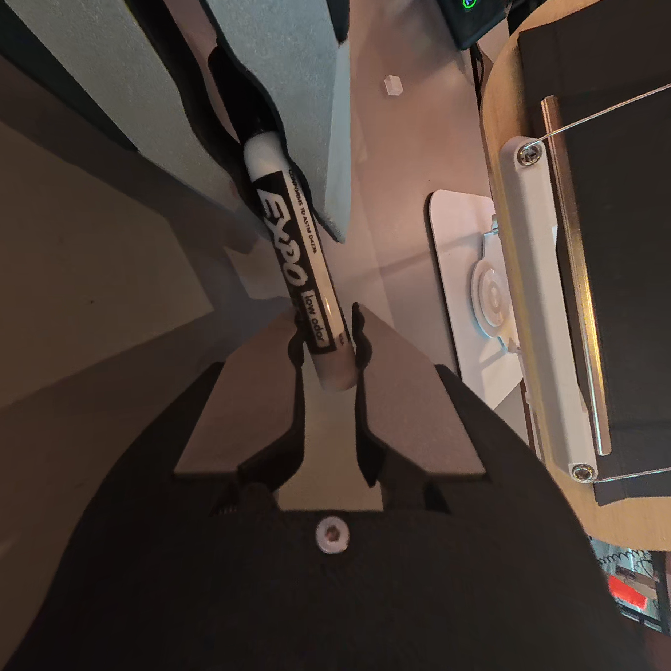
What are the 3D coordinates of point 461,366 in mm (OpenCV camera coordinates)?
(117, 28, 274)

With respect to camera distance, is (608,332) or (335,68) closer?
(335,68)

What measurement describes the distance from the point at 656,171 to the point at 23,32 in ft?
0.840

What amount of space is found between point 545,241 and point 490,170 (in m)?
0.059

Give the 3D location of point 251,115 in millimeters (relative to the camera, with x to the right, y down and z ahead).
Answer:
(-26, -68, 89)

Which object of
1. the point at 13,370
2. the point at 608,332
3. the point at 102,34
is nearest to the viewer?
the point at 102,34

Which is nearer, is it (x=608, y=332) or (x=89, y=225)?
(x=89, y=225)

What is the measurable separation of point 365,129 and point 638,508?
1.044 ft

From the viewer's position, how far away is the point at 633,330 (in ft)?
0.570

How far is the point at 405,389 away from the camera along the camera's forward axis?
8.5cm

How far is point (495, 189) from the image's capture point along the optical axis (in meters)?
0.183

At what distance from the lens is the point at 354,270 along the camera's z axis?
19.6 centimetres

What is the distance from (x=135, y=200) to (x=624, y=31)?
0.249 meters

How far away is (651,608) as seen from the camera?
6.490 ft

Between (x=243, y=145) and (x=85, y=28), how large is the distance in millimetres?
40

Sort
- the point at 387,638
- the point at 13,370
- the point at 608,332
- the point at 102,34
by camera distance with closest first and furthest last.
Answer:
the point at 387,638, the point at 102,34, the point at 13,370, the point at 608,332

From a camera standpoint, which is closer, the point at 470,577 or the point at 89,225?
the point at 470,577

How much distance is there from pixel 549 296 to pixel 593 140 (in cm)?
8.6

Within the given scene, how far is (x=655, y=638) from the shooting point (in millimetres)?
1652

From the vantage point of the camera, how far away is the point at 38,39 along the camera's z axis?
0.214 ft

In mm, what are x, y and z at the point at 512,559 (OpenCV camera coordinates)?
(28, 36, 48)

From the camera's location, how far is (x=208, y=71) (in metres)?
0.141

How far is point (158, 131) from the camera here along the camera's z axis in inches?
3.21
